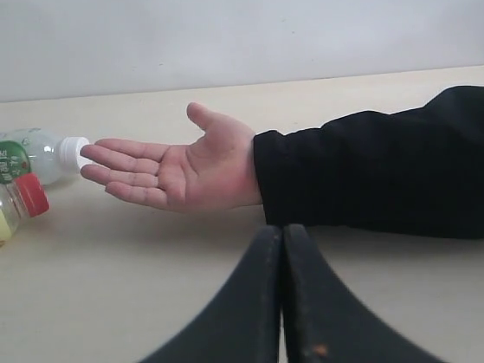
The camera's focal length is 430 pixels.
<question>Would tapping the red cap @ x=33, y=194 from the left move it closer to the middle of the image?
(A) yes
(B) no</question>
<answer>(A)</answer>
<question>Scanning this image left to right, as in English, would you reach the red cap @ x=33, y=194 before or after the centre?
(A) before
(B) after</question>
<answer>(A)</answer>
